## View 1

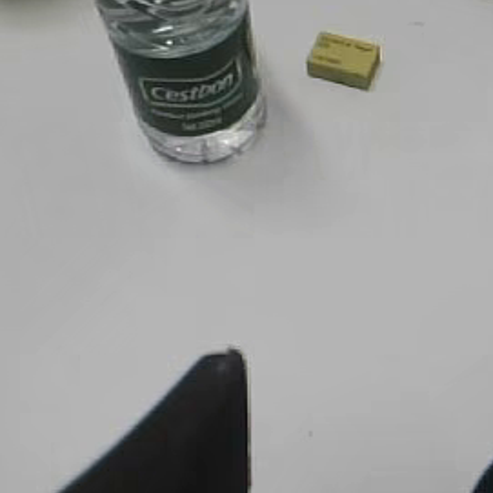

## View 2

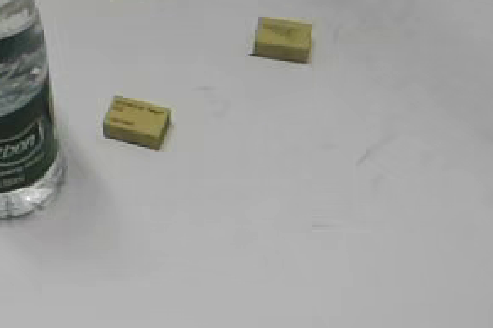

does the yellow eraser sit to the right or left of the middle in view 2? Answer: left
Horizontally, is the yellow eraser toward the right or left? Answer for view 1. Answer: right
